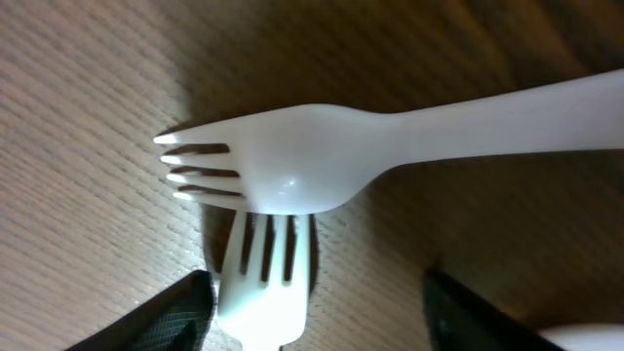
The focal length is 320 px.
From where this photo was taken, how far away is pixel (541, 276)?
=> I'd estimate 91 mm.
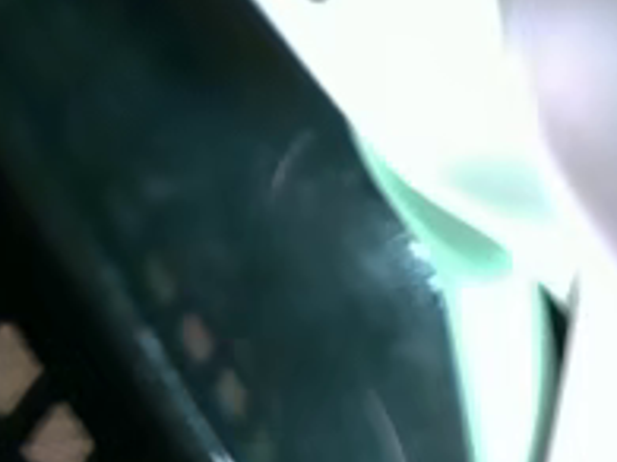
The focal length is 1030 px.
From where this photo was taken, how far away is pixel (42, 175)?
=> I'd estimate 130 mm.
